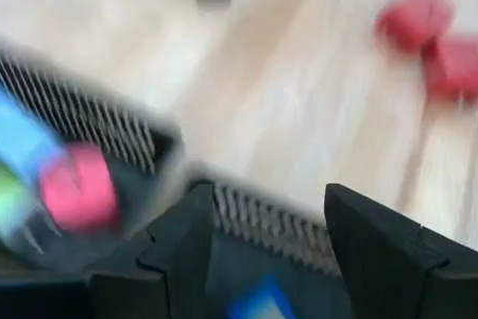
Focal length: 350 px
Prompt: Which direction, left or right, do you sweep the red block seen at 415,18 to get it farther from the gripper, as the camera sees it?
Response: Right.

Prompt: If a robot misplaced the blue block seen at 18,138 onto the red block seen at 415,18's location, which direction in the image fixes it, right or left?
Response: Left.

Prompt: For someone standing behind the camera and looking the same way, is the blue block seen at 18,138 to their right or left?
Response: Left.

